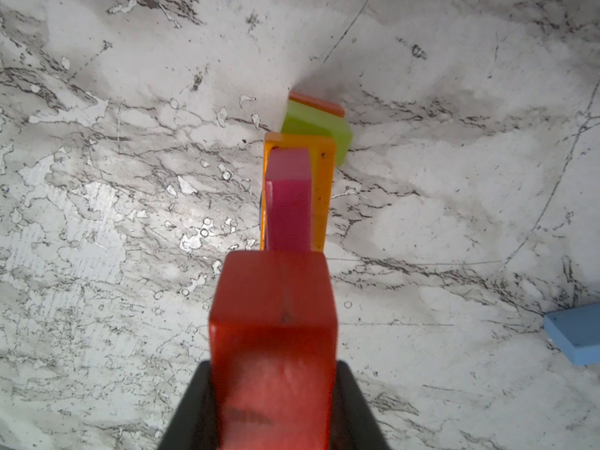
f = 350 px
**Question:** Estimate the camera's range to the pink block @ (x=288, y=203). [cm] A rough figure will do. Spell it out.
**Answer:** Eleven centimetres

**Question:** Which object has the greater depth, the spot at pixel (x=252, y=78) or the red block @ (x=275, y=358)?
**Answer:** The spot at pixel (x=252, y=78)

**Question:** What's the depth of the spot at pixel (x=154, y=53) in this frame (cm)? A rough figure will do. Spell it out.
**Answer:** Seventeen centimetres

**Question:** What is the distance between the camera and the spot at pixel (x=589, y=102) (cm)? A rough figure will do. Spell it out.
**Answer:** Nineteen centimetres

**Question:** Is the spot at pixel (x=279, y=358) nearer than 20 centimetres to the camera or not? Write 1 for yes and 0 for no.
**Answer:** 1

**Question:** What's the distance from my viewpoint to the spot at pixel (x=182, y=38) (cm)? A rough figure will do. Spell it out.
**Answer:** Sixteen centimetres

